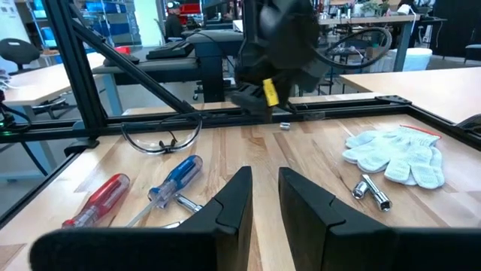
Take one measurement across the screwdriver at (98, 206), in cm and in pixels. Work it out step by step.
True span ≈ 2.9 cm
Edge pixels: (90, 197), (106, 214)
Span in pixels = √((106 - 90)² + (214 - 197)²) = 23 px
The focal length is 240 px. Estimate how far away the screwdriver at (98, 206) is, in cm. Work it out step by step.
Depth = focal length × true span / span in pixels = 240 × 2.9 / 23 = 30.3 cm
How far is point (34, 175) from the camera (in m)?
1.835
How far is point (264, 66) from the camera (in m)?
0.371
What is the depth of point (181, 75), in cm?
85.8
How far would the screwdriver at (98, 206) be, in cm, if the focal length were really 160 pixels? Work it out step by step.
Depth = focal length × true span / span in pixels = 160 × 2.9 / 23 = 20.2 cm
